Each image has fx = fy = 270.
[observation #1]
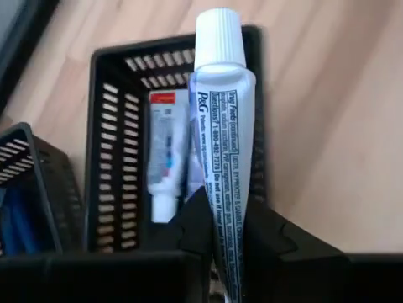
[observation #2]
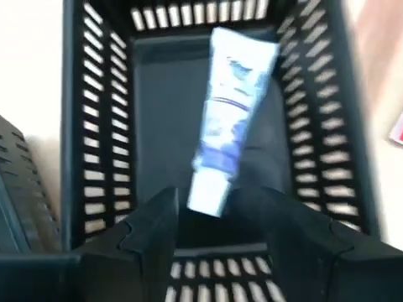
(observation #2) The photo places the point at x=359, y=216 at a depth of 9.8 centimetres.
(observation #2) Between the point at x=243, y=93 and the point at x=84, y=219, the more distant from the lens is the point at x=243, y=93.
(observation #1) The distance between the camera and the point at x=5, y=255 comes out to 22.5 centimetres.
